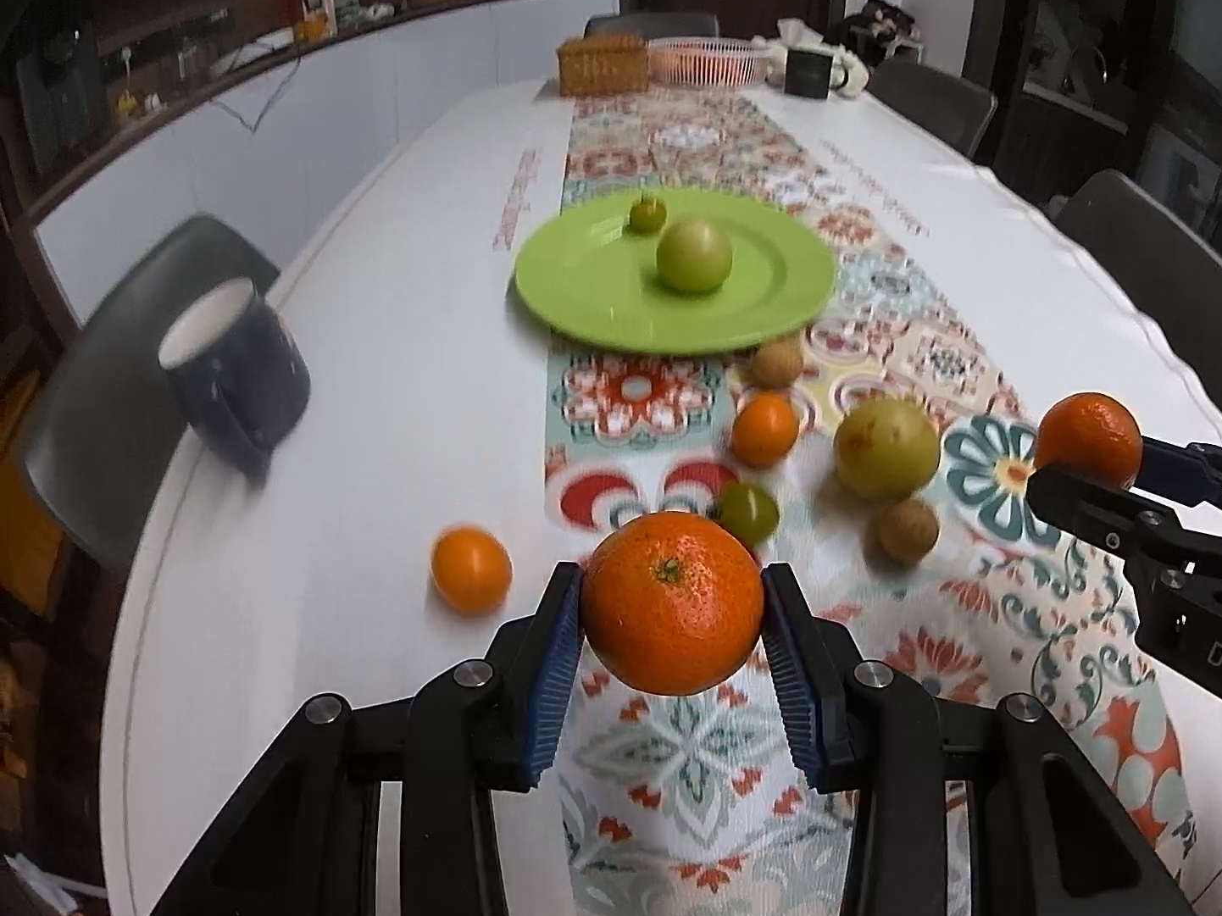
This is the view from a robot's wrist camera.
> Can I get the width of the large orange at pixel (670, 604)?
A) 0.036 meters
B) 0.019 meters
A)
